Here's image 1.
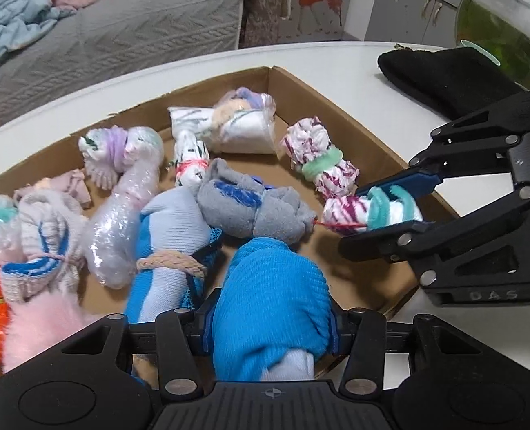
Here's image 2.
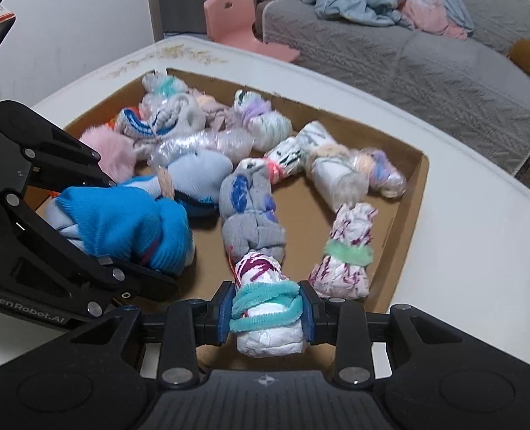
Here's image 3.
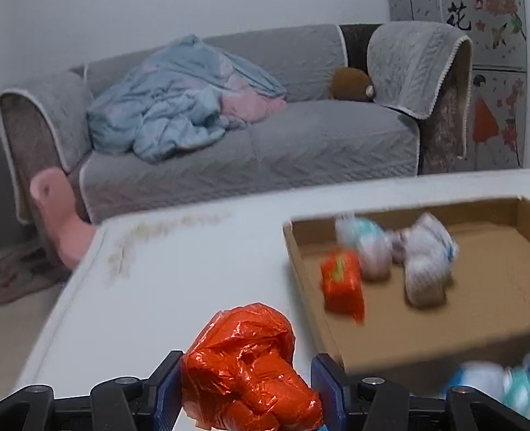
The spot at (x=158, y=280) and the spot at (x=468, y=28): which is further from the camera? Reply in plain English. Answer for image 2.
I'd go with the spot at (x=468, y=28).
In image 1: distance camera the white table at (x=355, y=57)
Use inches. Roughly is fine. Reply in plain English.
It's 16 inches away.
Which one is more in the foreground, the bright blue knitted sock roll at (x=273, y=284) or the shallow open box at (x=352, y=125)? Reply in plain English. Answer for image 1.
Going with the bright blue knitted sock roll.
